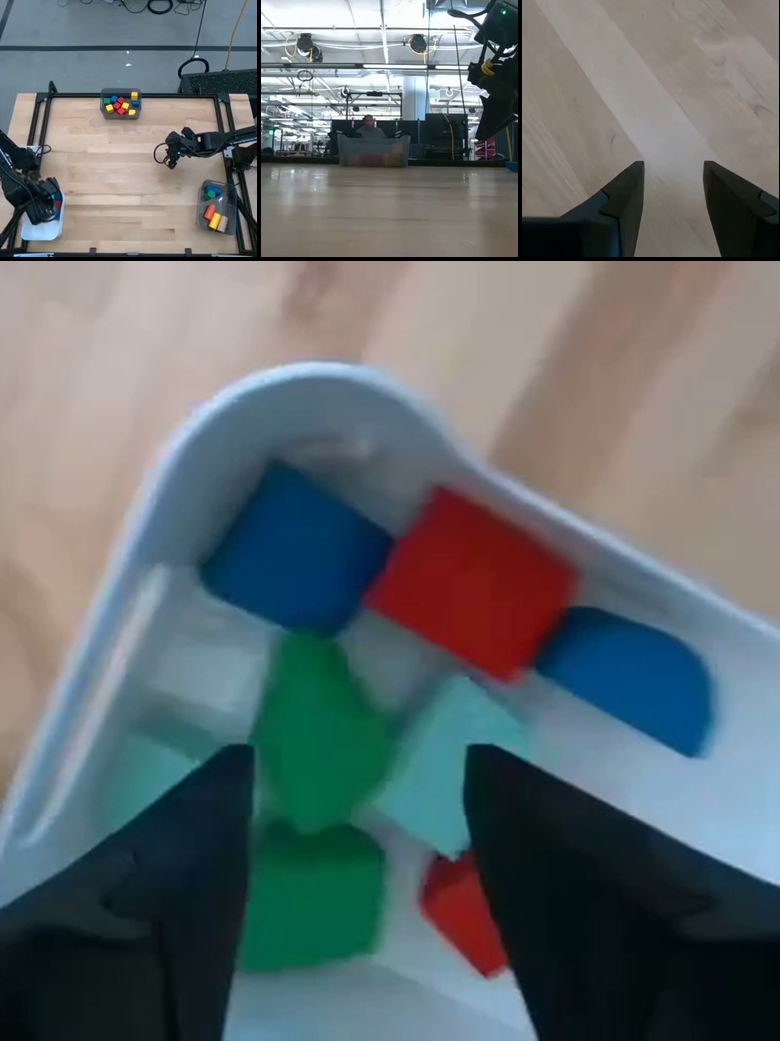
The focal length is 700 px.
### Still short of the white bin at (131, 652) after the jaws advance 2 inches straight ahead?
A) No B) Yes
A

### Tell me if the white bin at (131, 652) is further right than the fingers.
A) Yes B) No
B

